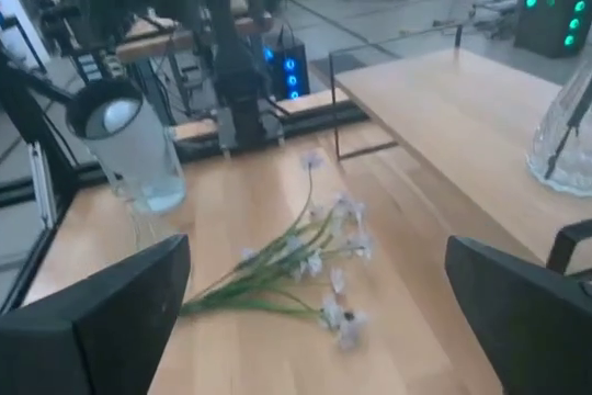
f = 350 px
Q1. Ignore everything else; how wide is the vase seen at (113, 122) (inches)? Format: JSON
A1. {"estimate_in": 4.1}

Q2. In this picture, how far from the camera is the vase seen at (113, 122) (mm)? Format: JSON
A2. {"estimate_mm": 471}

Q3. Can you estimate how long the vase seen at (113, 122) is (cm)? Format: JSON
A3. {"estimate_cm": 21.4}

